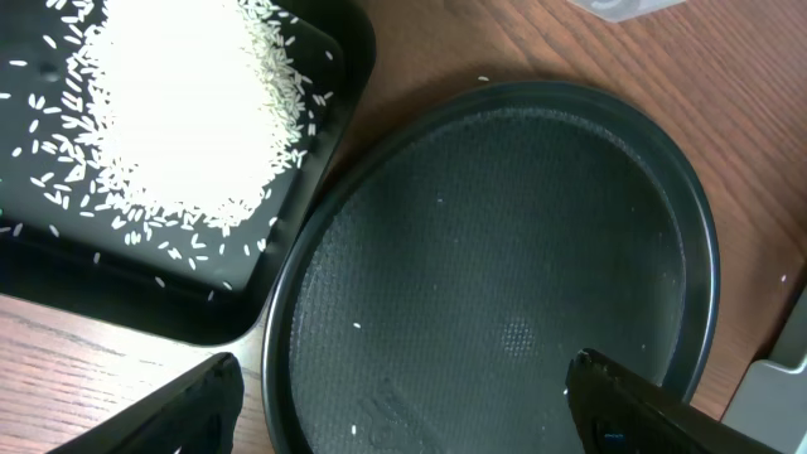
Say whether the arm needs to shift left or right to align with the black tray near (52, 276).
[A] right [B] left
[B] left
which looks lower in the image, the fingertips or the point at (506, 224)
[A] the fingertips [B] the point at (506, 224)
[A] the fingertips
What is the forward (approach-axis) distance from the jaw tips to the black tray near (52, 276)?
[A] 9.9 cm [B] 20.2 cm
[A] 9.9 cm
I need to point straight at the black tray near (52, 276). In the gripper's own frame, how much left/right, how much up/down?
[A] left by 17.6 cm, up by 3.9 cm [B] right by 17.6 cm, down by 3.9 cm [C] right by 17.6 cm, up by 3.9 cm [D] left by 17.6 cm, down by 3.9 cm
[D] left by 17.6 cm, down by 3.9 cm
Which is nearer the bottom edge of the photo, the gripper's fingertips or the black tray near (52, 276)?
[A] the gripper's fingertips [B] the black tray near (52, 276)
[A] the gripper's fingertips
